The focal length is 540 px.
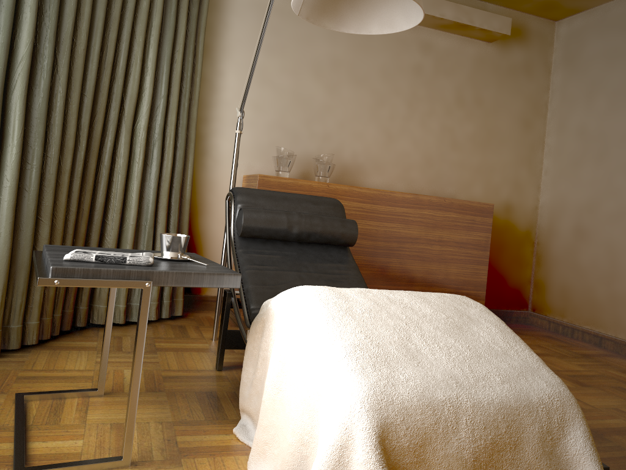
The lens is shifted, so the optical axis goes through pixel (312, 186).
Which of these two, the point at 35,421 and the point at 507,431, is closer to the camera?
the point at 507,431

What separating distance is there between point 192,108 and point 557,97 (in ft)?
9.59

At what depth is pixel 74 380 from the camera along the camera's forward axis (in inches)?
79.2

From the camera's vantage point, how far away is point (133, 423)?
144cm

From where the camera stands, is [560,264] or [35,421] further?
[560,264]

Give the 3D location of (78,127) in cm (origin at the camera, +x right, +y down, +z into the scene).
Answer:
(-110, -28, 253)

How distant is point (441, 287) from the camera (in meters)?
3.57

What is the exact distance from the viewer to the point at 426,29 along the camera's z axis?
13.3 ft

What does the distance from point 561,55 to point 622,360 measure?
7.74 ft

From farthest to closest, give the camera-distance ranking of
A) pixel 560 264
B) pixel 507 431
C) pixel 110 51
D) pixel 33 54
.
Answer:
pixel 560 264 > pixel 110 51 > pixel 33 54 > pixel 507 431

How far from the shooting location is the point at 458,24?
12.8 feet

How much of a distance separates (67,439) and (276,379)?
2.15ft

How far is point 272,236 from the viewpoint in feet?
7.91

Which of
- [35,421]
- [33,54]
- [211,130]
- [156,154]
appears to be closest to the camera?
[35,421]

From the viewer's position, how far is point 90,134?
263 centimetres

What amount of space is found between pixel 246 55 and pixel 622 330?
308 centimetres

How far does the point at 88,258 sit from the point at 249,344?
590 mm

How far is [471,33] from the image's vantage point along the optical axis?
4070 mm

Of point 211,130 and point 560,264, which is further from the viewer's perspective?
point 560,264

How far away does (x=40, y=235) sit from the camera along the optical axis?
7.67ft

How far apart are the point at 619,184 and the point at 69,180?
3457 mm

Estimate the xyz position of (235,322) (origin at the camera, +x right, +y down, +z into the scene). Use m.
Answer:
(-0.46, 0.81, 3.22)

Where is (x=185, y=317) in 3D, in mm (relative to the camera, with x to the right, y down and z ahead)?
(-766, 786, 3245)
